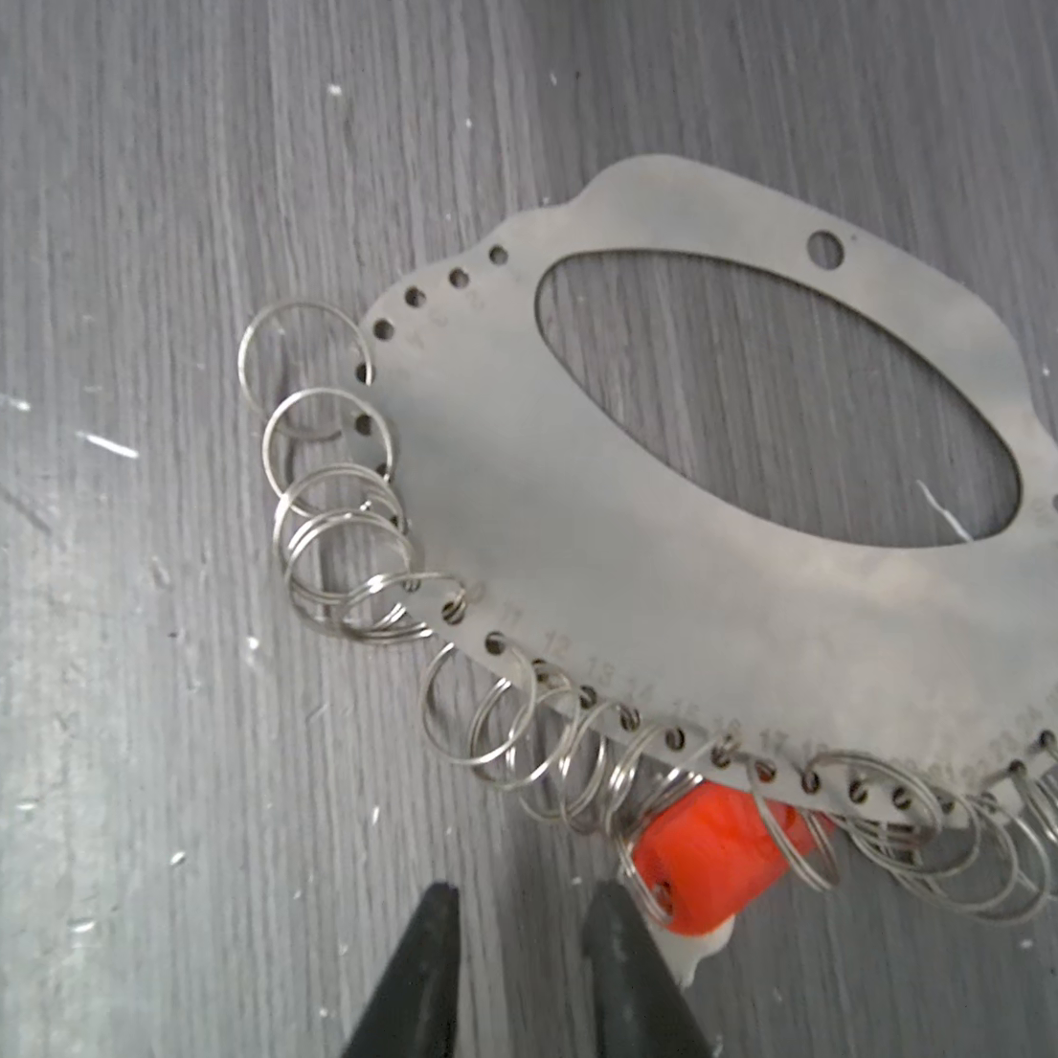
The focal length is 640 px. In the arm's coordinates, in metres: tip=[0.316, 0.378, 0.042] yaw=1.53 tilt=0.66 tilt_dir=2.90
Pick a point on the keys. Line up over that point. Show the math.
Keys: pixel (708, 854)
Where the gripper would land: (501, 862)
Gap right in the picture ≈ 0.038 m
Gap up in the picture ≈ 0.002 m
Picture right, in the arm's axes = (cos(yaw), sin(yaw)) = (cos(1.53), sin(1.53)) = (0.041, 0.999)
Picture up, in the arm's axes = (-sin(yaw), cos(yaw)) = (-0.999, 0.041)
Move = gap right × picture right + gap up × picture up = 0.038 × (0.041, 0.999) + 0.002 × (-0.999, 0.041) = (0.000, 0.038) m
Goal = tip + move = (0.316, 0.378) + (0.000, 0.038) = (0.316, 0.416) m
Length of the move = √(0.000² + 0.038²) = 0.038 m
Lined up before moving (within 0.02 m)? 0.038 ≥ 0.02, so no
